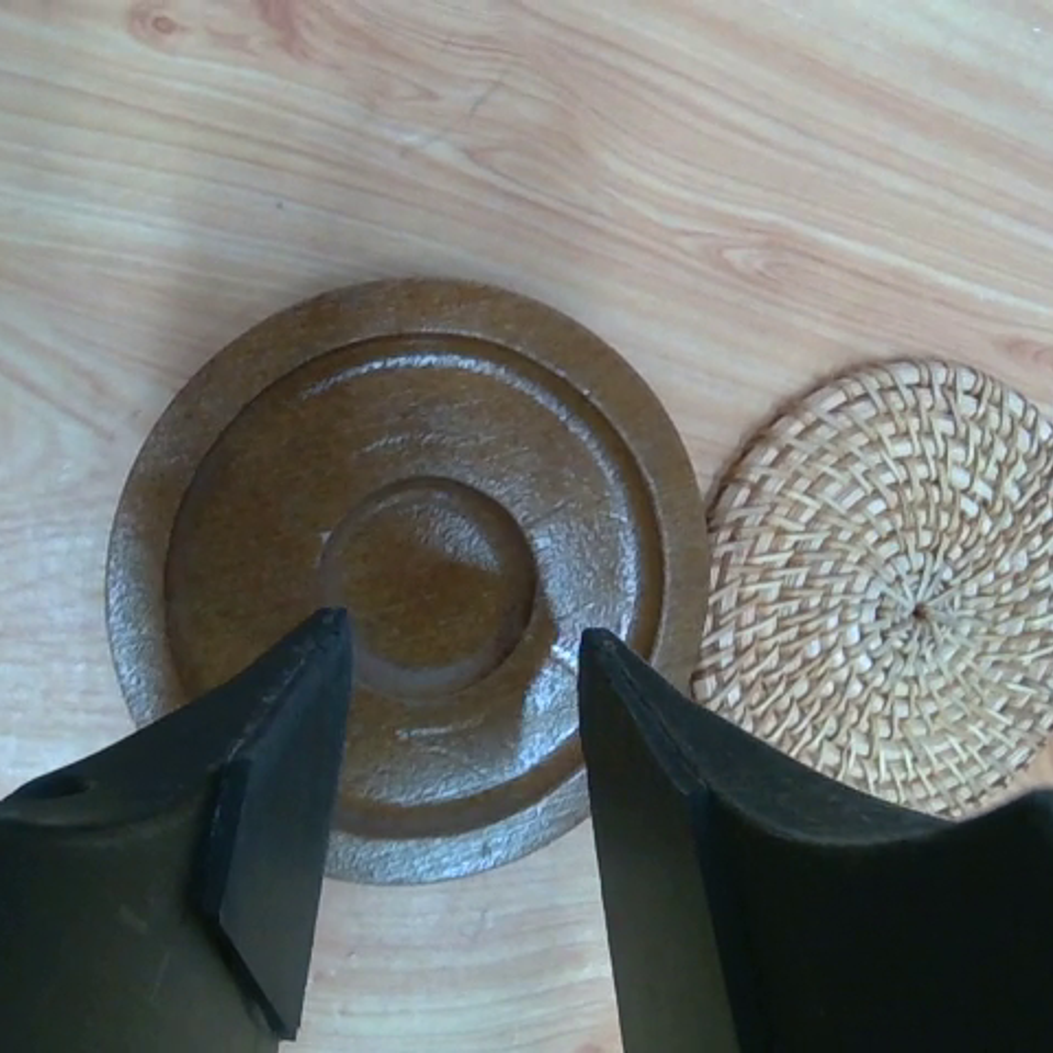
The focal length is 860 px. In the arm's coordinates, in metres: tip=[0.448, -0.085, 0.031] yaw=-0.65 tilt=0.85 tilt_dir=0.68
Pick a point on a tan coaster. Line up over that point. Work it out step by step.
Tan coaster: pixel (902, 580)
Going straight down, the gripper lands at: (449, 632)
Error right in the image: about 0.101 m
Error up in the image: about 0.009 m
Image right, in the arm's axes = (cos(yaw), sin(yaw)) = (cos(-0.65), sin(-0.65)) = (0.796, -0.605)
Image up, in the arm's axes = (-sin(yaw), cos(yaw)) = (0.605, 0.796)
Move = error right * image right + error up * image up = 0.101 * (0.796, -0.605) + 0.009 * (0.605, 0.796) = (0.086, -0.054) m
New position = tip + move = (0.448, -0.085) + (0.086, -0.054) = (0.534, -0.139) m
Length of the move = sqrt(0.086^2 + (-0.054)^2) = 0.102 m
Lined up to begin with (within 0.02 m)? 0.102 >= 0.02, so no
